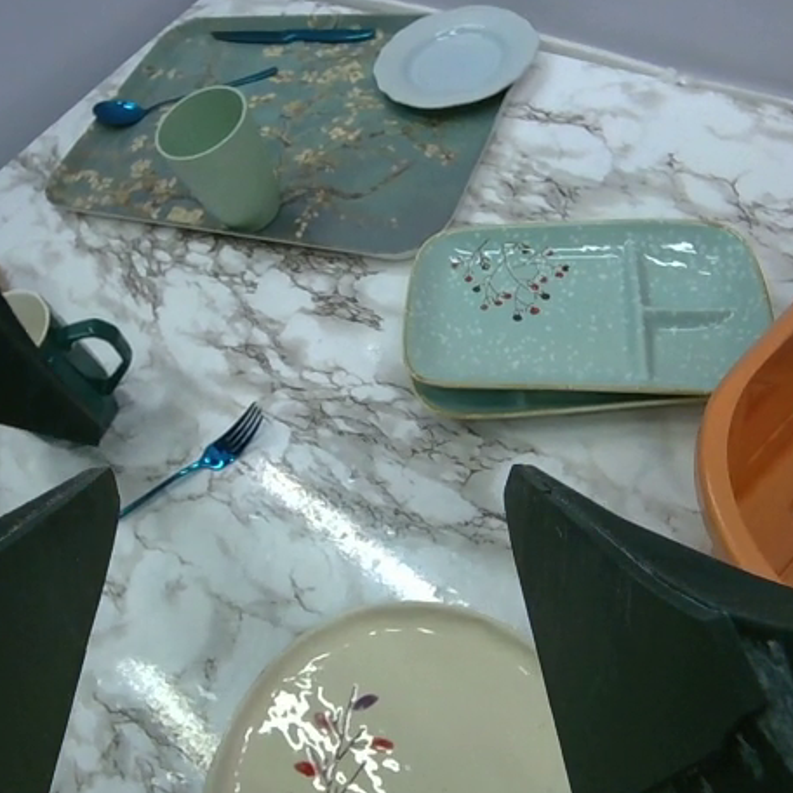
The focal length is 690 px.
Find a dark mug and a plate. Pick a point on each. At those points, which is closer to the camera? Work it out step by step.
Dark mug: pixel (56, 336), depth ≈ 46.0 cm
Plate: pixel (454, 58), depth ≈ 64.0 cm
Depths: 46.0 < 64.0
Answer: dark mug
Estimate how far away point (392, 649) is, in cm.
35.0
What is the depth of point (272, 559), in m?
0.445
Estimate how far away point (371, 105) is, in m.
0.650
